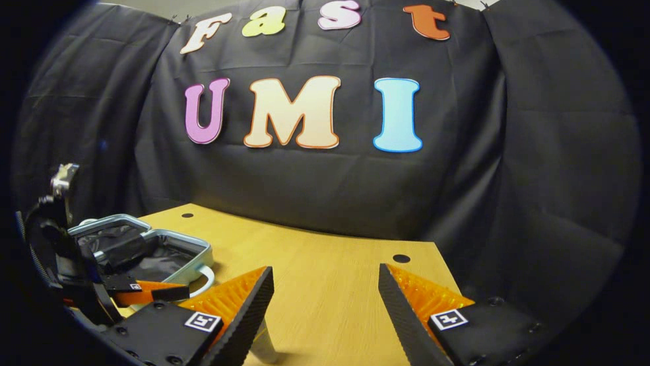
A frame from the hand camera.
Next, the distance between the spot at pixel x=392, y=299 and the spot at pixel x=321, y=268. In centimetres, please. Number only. 45.9
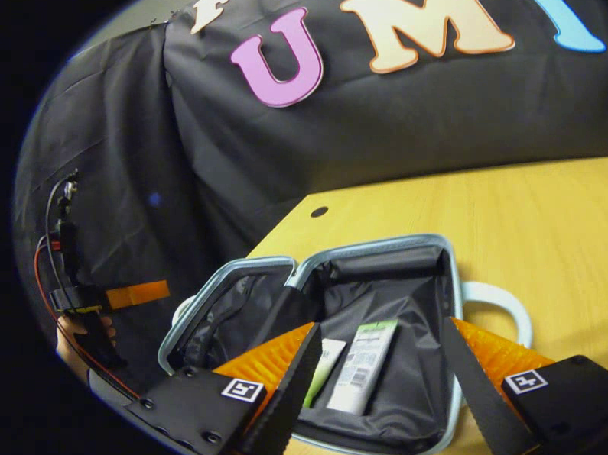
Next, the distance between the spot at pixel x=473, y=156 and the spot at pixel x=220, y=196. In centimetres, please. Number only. 87.5
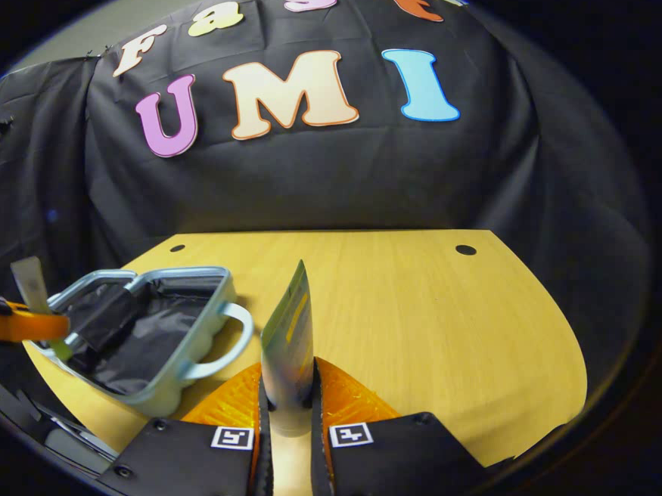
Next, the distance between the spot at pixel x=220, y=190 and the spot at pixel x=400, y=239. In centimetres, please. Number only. 56.5
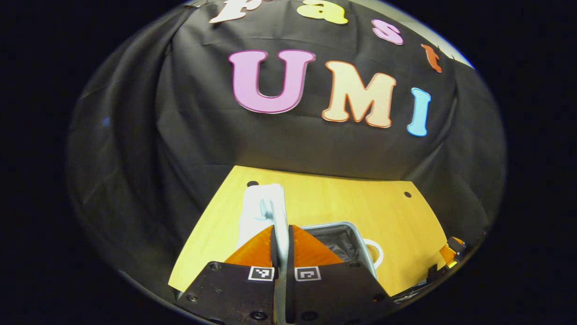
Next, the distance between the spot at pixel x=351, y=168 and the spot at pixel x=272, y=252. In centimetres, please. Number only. 69.2
